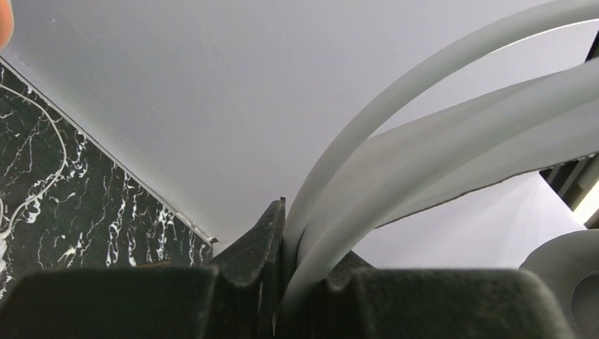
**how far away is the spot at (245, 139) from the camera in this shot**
714 mm.

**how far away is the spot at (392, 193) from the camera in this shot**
86 mm.

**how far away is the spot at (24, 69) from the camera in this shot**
507 mm.

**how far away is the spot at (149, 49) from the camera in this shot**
530 mm.

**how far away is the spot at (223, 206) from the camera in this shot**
884 mm.

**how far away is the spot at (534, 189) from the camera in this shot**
845 mm.

